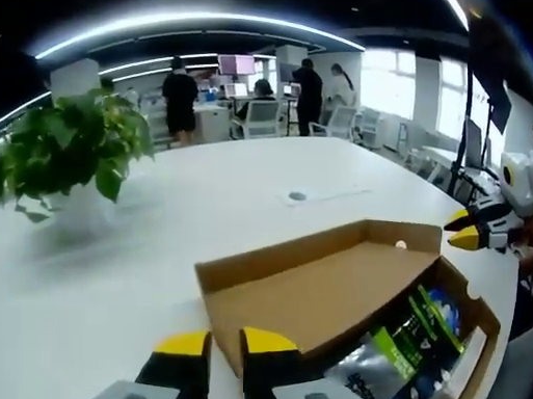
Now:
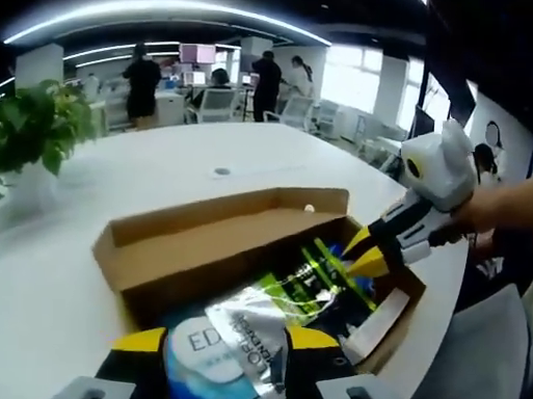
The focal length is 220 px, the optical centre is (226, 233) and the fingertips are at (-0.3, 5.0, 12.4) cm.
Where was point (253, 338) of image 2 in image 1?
[368, 395]
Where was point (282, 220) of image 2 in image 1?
[375, 258]
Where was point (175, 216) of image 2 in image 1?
[271, 258]
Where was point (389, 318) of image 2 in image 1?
[472, 359]
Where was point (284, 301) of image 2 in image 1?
[394, 355]
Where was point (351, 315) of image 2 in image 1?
[445, 360]
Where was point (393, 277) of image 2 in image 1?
[475, 317]
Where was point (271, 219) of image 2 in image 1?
[364, 256]
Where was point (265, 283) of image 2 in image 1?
[379, 337]
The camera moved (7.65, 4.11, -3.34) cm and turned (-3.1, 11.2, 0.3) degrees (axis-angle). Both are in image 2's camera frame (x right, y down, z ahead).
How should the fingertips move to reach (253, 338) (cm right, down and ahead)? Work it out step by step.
Match in image 1: (368, 395)
Lens distortion: too large to triangulate
Estimated depth ≈ 19.0 cm
Right of the camera ≈ 2.6 cm
Down from the camera ≈ 10.0 cm
Offset = (right, down, depth) - fingertips = (2.6, 10.0, 19.0) - (-0.3, 5.0, 12.4) = (2.9, 5.0, 6.6) cm
Between the fingers? no
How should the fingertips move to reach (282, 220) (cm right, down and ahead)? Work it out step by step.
Match in image 1: (375, 258)
Lens distortion: too large to triangulate
Estimated depth ≈ 30.3 cm
Right of the camera ≈ 7.9 cm
Down from the camera ≈ -1.7 cm
Offset = (right, down, depth) - fingertips = (7.9, -1.7, 30.3) - (-0.3, 5.0, 12.4) = (8.2, -6.7, 17.9) cm
Between the fingers? no
